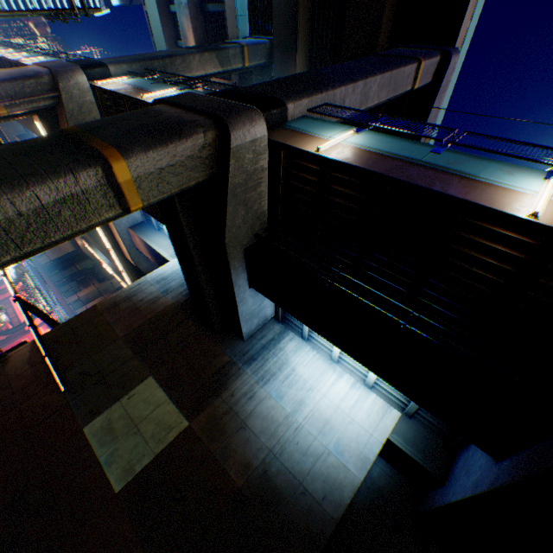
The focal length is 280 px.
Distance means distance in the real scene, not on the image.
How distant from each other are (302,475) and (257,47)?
2871cm

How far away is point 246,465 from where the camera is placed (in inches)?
395

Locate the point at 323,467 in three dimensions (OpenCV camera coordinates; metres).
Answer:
(1.69, 6.86, 9.91)

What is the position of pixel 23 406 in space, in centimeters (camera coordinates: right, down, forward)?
(-1069, 550, 1170)

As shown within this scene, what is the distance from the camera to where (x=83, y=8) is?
38.8 ft

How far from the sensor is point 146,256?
23.3 m

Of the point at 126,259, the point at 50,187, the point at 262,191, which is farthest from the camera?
the point at 126,259

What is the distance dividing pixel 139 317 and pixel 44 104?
12.6 m

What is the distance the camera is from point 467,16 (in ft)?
52.1

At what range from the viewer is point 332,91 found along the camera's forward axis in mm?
10766

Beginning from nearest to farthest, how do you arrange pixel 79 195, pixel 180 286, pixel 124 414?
pixel 79 195, pixel 124 414, pixel 180 286

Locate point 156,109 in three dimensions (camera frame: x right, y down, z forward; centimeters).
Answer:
(-375, -523, 866)

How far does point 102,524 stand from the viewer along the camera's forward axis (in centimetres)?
896

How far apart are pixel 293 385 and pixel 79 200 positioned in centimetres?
1015

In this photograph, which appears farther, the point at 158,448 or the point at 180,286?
the point at 180,286

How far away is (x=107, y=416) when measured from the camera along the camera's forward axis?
37.1 ft

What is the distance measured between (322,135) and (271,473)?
38.2 ft

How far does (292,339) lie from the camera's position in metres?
13.7

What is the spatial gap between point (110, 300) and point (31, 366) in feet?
14.8

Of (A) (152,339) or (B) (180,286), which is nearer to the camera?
(A) (152,339)

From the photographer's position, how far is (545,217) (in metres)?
5.31

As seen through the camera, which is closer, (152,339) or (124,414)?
(124,414)

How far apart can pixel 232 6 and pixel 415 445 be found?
34710 millimetres
